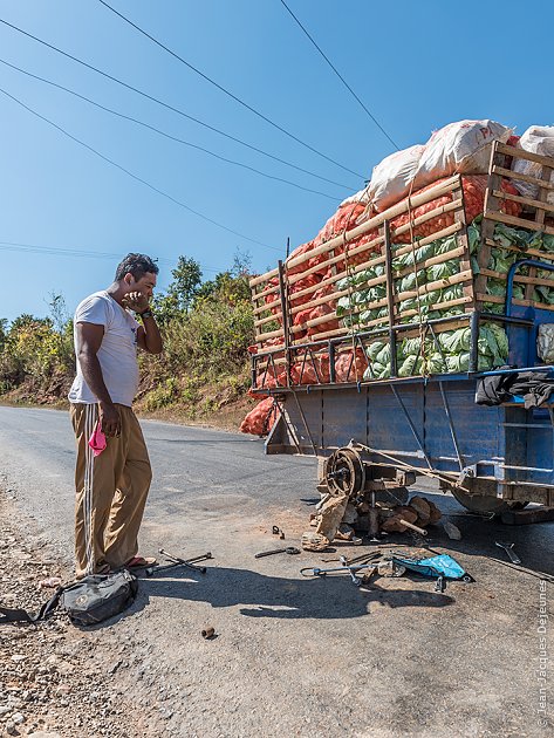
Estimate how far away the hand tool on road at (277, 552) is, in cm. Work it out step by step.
Edge pixels: (254, 554), (300, 549)
True span ≈ 36.4 cm
Apparent span = √((300 - 254)² + (554 - 549)²) = 46 px
Focal length ≈ 590 px
Distance = focal length · true span / apparent span = 590 · 36.4 / 46 = 466.9 cm
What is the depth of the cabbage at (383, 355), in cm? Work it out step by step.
Edge pixels: (389, 343), (379, 363)
True span ≈ 18.8 cm
Apparent span = √((389 - 379)² + (363 - 343)²) = 22 px
Distance = focal length · true span / apparent span = 590 · 18.8 / 22 = 504.2 cm
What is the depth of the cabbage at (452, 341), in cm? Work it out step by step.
Edge pixels: (437, 339), (470, 339)
True span ≈ 23.1 cm
Apparent span = 470 - 437 = 33 px
Distance = focal length · true span / apparent span = 590 · 23.1 / 33 = 413.0 cm
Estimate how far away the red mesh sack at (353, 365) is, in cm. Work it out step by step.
Edge pixels: (351, 349), (351, 382)
True span ≈ 29.9 cm
Apparent span = 382 - 349 = 33 px
Distance = focal length · true span / apparent span = 590 · 29.9 / 33 = 534.6 cm
